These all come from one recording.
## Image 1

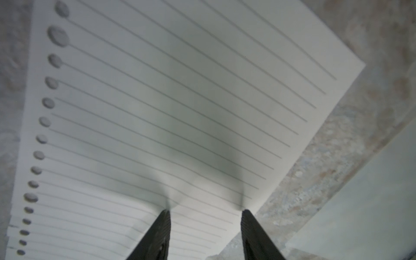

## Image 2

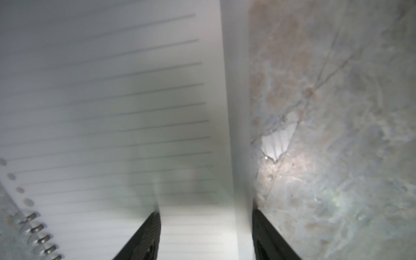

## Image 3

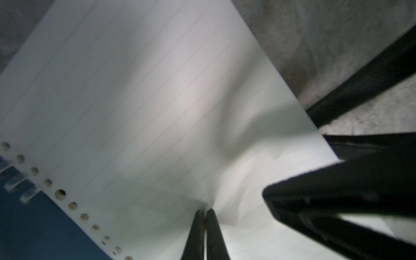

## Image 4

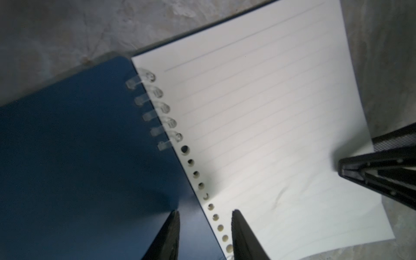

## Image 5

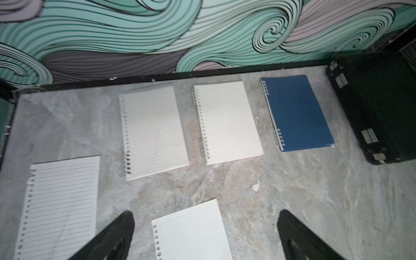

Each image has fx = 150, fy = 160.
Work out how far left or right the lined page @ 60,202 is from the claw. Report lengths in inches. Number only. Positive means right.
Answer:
-12.2
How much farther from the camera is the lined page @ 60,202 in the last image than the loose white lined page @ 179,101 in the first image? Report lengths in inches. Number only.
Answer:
9.3
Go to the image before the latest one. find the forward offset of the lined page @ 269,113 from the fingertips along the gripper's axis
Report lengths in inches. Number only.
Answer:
1.9
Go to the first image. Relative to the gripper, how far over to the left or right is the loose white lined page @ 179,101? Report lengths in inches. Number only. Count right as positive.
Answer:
-0.5
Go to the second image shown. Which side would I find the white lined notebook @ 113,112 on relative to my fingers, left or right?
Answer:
left
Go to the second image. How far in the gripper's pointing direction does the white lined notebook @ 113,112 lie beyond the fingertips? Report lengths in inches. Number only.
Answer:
0.6
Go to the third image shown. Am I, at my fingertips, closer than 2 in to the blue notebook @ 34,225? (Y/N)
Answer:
N
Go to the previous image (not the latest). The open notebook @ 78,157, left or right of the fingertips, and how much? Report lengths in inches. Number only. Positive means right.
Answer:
-3.2
